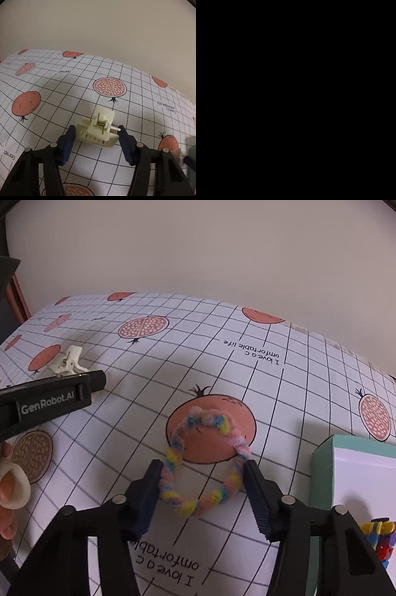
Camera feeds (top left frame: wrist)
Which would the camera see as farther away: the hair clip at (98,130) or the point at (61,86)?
The point at (61,86) lies farther out.
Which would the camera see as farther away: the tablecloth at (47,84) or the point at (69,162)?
The tablecloth at (47,84) lies farther out.
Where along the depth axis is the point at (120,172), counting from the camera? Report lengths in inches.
It's 3.6 in away.
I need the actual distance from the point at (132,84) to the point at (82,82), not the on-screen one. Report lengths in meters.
About 0.117 m apart.
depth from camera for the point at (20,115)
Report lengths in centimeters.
Roughly 12.2 cm from the viewpoint.
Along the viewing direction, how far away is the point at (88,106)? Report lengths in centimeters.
Depth: 15.5 cm.
